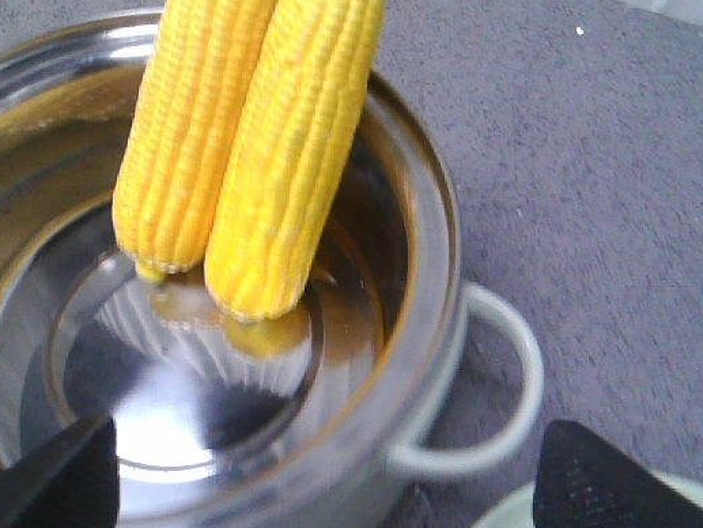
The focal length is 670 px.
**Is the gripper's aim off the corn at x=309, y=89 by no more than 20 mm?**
Nope

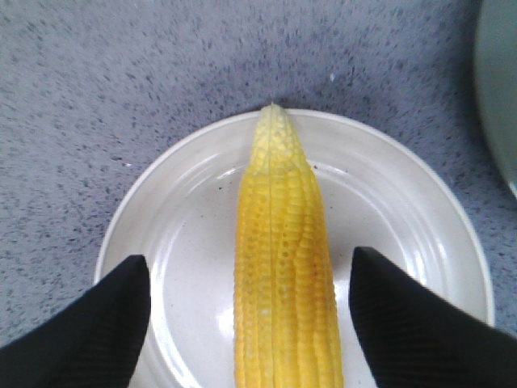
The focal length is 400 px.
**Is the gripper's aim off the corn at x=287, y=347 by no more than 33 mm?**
Nope

